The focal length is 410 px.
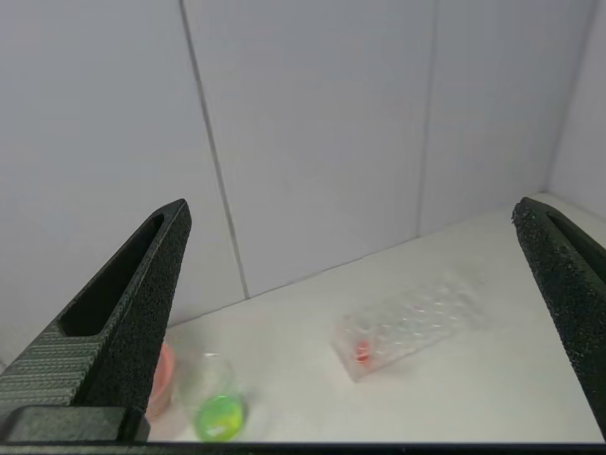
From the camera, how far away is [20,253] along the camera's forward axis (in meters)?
0.583

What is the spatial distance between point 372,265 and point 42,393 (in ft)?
2.673

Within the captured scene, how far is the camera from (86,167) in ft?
1.827

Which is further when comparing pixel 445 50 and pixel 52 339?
pixel 445 50

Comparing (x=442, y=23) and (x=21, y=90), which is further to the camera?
(x=442, y=23)

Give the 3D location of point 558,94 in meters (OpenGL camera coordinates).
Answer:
(0.551, 0.286, -0.846)

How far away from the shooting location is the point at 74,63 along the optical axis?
0.489 metres

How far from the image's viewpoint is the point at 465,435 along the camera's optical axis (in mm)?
555

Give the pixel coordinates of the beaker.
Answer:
(214, 405)

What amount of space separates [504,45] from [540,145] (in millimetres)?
292

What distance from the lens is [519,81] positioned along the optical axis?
782 mm

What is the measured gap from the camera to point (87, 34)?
0.479 metres

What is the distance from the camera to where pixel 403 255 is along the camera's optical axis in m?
0.870

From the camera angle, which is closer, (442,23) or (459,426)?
(459,426)

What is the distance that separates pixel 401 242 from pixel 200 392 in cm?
50.6

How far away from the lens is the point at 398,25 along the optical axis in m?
0.622

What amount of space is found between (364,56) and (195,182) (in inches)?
12.86

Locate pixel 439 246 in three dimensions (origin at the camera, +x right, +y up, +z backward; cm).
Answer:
(29.9, -4.2, -88.2)
